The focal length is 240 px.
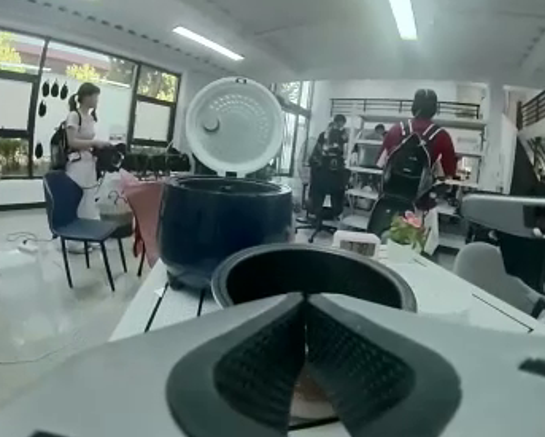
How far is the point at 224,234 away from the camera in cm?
42.1

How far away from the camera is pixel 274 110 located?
0.629 meters

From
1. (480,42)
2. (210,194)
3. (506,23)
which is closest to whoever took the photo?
(210,194)

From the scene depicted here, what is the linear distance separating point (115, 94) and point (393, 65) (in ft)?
15.964

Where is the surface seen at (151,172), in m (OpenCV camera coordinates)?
(-1.797, -0.636, 3.371)

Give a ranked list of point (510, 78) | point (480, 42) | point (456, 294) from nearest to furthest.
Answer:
point (456, 294)
point (480, 42)
point (510, 78)

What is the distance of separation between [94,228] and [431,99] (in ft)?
9.128

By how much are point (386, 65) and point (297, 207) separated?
3.054m

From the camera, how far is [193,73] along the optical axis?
14.173ft

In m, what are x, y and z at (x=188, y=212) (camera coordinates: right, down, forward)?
(-0.147, -0.009, 0.415)

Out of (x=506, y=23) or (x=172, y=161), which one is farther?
(x=172, y=161)

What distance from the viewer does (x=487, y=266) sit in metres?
0.814

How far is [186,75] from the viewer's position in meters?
4.253

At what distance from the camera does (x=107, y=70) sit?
3.262 m

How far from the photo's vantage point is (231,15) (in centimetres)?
252.3

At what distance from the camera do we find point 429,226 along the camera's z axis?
2.253 meters

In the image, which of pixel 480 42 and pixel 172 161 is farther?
pixel 172 161

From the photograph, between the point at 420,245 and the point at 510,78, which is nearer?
the point at 420,245

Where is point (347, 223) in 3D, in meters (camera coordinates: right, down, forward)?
(1.149, 0.092, 3.607)

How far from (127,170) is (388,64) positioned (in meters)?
4.356

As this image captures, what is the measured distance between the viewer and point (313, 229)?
3.475 metres

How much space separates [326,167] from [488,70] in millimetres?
3042

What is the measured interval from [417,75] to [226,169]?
3.996 meters
